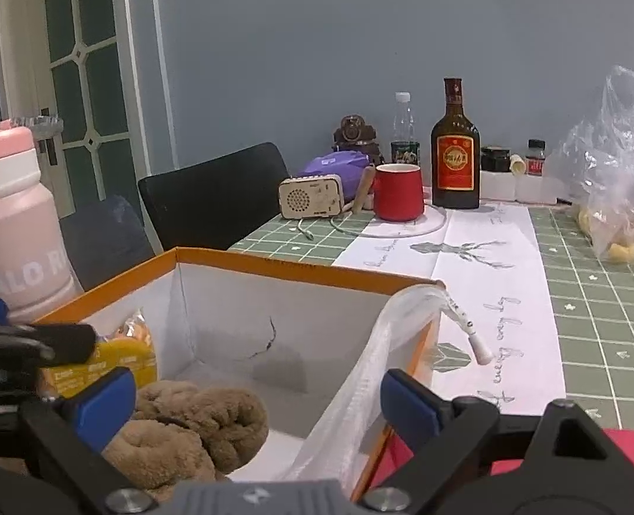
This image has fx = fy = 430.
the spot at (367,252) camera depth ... 63.2 centimeters
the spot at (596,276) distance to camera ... 50.3 centimeters
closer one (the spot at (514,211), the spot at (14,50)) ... the spot at (514,211)
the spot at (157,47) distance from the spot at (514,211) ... 101.0 centimeters
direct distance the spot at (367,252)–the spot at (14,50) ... 168.6 centimeters
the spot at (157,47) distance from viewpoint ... 109.3 centimeters
